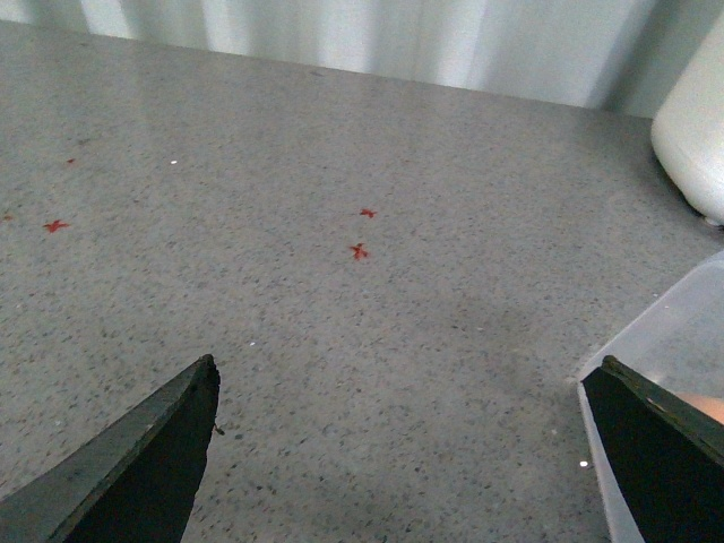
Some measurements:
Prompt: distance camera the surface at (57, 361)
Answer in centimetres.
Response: 23.1 cm

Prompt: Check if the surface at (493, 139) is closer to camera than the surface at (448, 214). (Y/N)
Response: N

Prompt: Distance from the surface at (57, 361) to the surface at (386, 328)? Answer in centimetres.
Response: 17.7 cm

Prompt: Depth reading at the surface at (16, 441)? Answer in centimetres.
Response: 20.1 cm

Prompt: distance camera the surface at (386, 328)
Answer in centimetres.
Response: 26.8 cm

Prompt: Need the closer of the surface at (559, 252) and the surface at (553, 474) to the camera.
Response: The surface at (553, 474)

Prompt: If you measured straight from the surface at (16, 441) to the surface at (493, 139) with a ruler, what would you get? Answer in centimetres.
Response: 45.5 cm

